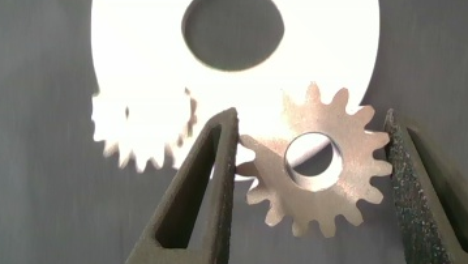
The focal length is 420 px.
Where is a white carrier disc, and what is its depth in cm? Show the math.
Location: (236, 20)
Opposite edges: (91, 34), (378, 34)
Apparent size = 378 - 91 = 287 px
Actual size ≈ 13.6 cm
Distance = focal length × actual size / apparent size = 420 × 13.6 / 287 = 19.9 cm
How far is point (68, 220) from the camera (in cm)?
21.2
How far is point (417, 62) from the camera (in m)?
0.204
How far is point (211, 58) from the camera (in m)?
0.205
